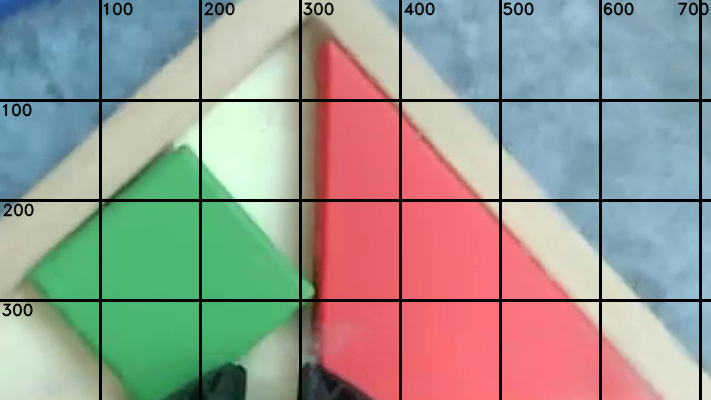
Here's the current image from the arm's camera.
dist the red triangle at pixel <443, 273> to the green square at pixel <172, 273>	2 in
